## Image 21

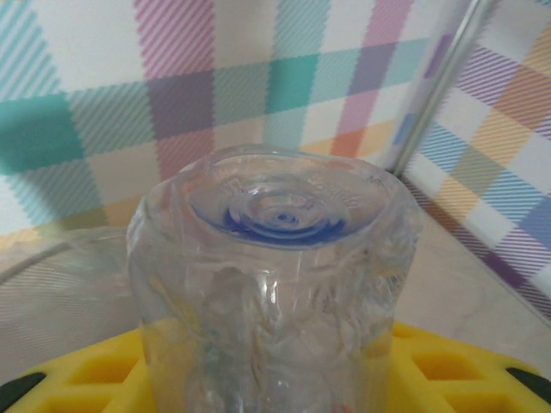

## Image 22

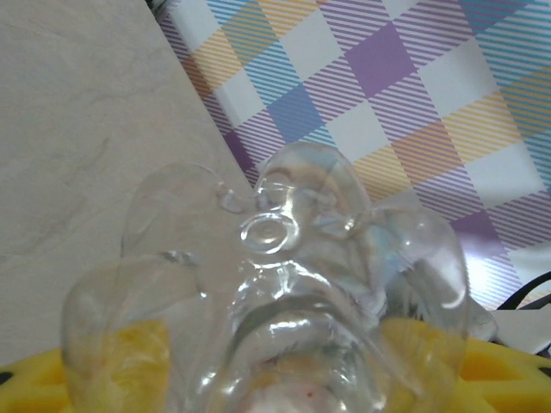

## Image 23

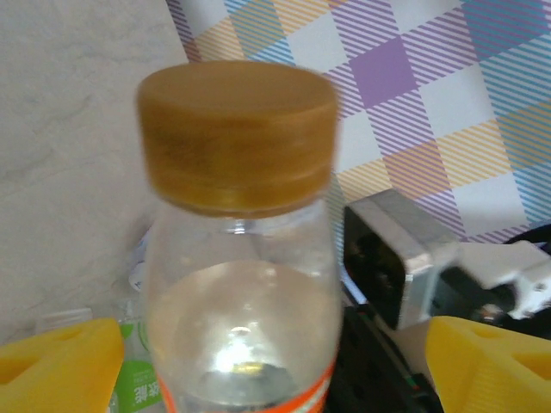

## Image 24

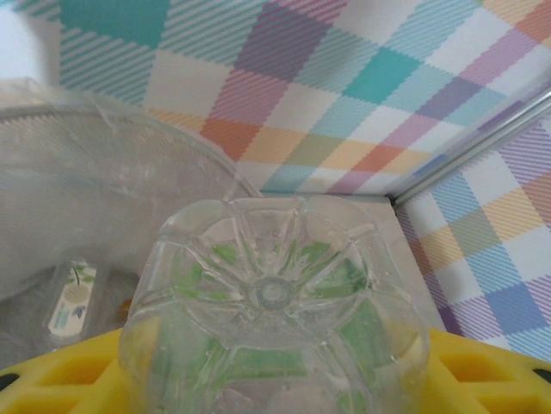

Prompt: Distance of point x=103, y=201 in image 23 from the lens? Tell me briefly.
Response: Close to 373 millimeters.

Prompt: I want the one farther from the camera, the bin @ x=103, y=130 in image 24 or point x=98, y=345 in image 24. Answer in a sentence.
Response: The bin @ x=103, y=130 in image 24 is further.

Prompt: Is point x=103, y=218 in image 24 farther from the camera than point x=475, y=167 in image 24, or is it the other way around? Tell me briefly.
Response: Point x=475, y=167 in image 24, I'd say.

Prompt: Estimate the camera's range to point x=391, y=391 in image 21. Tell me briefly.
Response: Around 69 millimeters.

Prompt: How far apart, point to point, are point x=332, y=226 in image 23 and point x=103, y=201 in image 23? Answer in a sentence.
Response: I'd say 420 millimeters.

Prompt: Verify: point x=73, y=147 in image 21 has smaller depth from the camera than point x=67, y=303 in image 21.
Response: No.

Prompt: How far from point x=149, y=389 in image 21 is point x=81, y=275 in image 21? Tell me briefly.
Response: About 301 millimeters.

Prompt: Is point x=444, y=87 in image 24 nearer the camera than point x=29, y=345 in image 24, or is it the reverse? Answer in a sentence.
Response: Point x=29, y=345 in image 24 is nearer the lens.

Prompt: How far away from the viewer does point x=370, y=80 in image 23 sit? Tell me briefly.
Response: Depth: 570 millimeters.

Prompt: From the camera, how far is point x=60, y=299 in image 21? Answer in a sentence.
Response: It's about 316 millimeters away.

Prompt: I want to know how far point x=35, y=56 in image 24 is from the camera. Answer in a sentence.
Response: I'd estimate 328 millimeters.

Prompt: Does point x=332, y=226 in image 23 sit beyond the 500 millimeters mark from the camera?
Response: Yes.

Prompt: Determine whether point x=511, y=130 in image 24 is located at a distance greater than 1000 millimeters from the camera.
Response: No.

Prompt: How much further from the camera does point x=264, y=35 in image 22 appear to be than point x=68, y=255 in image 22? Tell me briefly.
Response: About 286 millimeters.

